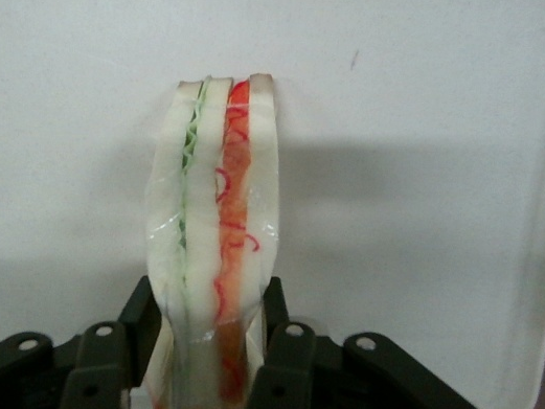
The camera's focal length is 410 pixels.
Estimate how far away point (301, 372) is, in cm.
9.2
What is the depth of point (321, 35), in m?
0.20
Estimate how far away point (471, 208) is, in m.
0.22
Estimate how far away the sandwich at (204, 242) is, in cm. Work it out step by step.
True span ≈ 4.6 cm
Endpoints: (146, 242), (277, 242)
Span in the image = 277 − 146 = 131 px
Distance = focal length × true span ÷ span in the image = 410 × 4.6 ÷ 131 = 14.4 cm
